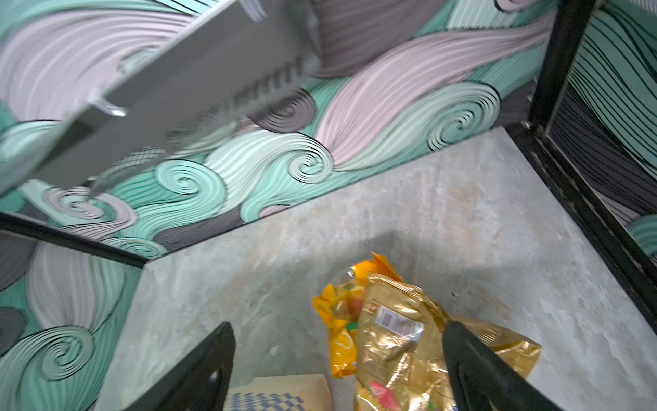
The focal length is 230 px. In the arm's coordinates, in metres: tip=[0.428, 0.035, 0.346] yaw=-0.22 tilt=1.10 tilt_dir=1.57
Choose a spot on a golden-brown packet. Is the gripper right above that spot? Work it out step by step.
Golden-brown packet: pixel (402, 377)
Spot straight below the gripper: (414, 356)
Error right in the image ~ -0.019 m
Error up in the image ~ -0.020 m
Image right, in the arm's axes = (cos(yaw), sin(yaw)) = (cos(-0.22), sin(-0.22)) = (0.976, -0.218)
Image up, in the arm's axes = (-sin(yaw), cos(yaw)) = (0.218, 0.976)
Move = error right * image right + error up * image up = -0.019 * (0.976, -0.218) + (-0.020) * (0.218, 0.976) = (-0.023, -0.015) m
New position = tip + move = (0.428, 0.035) + (-0.023, -0.015) = (0.405, 0.020) m
Length of the move = sqrt((-0.023)**2 + (-0.015)**2) = 0.027 m
Lined up (within 0.02 m)? 0.027 >= 0.02, so no
